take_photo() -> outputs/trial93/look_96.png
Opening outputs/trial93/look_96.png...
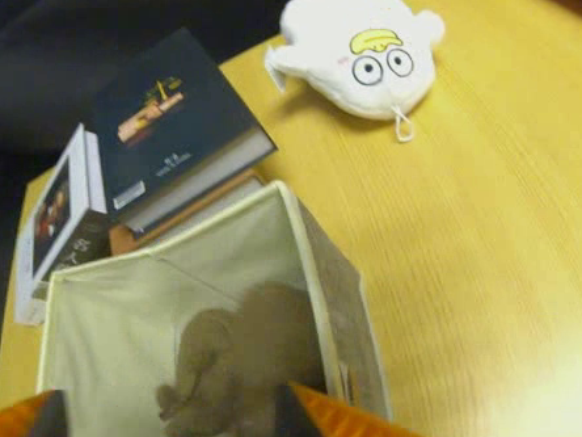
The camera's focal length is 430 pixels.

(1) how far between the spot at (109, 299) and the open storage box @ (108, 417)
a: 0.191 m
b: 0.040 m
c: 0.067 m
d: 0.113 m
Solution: d
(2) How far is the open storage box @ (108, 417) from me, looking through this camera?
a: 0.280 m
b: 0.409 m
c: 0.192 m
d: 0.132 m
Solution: a
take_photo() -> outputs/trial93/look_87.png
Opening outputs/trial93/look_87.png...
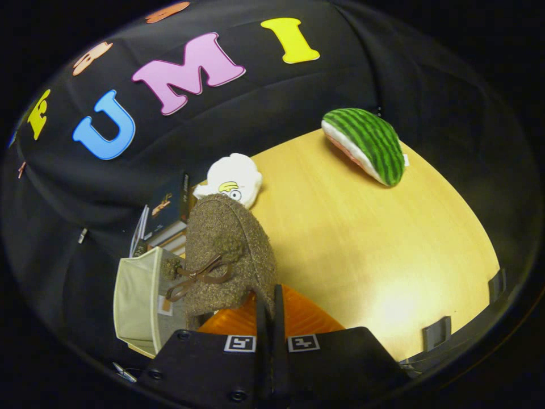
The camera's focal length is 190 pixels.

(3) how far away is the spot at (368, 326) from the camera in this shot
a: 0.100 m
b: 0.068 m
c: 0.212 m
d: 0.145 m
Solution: c
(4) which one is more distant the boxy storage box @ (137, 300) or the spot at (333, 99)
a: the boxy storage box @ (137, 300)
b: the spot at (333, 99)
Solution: b
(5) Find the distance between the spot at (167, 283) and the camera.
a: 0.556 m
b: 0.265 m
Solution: b
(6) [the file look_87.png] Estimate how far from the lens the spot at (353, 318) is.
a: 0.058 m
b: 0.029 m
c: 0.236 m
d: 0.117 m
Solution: c
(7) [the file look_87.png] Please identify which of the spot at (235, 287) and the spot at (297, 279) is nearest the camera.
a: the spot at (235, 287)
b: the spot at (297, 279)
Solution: a
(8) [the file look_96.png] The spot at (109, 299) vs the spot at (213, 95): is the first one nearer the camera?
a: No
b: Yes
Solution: b
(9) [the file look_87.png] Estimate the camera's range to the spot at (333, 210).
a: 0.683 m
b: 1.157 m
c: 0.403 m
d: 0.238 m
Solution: c
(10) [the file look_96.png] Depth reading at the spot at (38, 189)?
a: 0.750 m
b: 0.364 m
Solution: a
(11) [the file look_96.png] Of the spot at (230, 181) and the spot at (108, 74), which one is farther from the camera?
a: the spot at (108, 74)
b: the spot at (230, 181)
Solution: a
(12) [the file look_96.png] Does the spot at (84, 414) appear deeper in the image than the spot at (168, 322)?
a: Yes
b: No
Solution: b
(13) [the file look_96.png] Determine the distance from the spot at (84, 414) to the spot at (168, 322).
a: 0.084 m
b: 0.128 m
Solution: b
